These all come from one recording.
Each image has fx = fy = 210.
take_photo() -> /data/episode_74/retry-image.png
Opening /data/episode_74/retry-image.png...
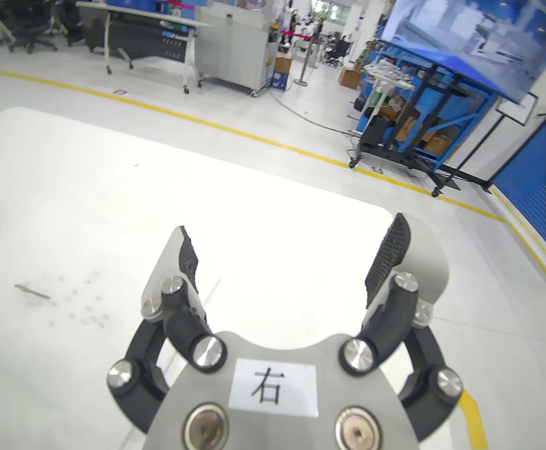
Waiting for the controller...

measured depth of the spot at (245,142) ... 2.1 meters.
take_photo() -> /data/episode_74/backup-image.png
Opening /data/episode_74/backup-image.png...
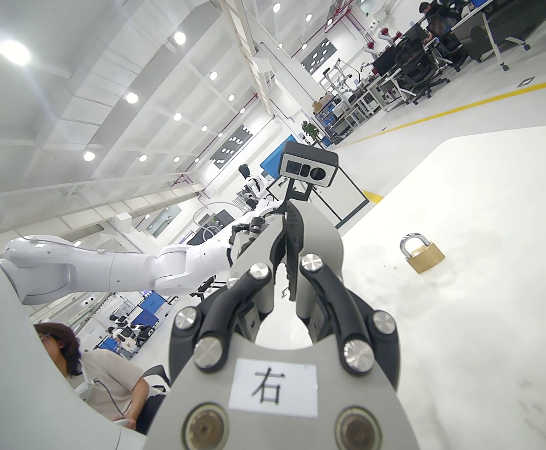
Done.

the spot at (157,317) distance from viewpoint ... 4.1 meters.
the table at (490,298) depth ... 0.2 meters.
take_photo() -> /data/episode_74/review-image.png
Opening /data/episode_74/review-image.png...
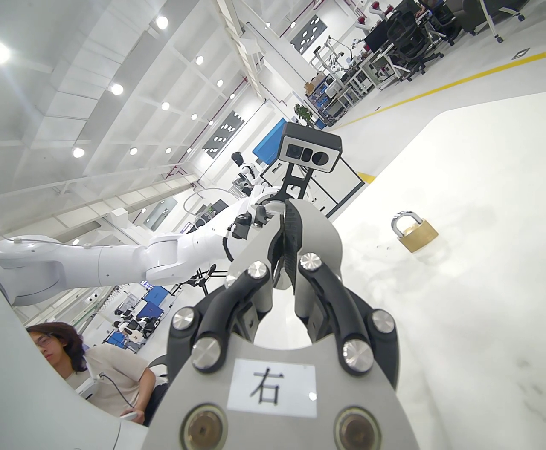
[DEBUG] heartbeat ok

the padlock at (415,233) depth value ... 0.3 meters.
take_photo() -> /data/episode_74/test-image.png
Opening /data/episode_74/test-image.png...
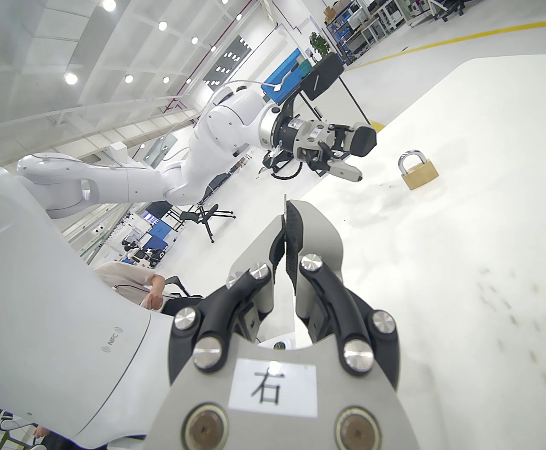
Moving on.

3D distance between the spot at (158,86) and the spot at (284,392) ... 6.5 meters.
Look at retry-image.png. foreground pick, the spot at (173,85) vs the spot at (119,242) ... The spot at (119,242).
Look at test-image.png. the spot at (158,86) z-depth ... 5.0 meters.
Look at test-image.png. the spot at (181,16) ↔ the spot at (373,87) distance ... 4.0 meters.
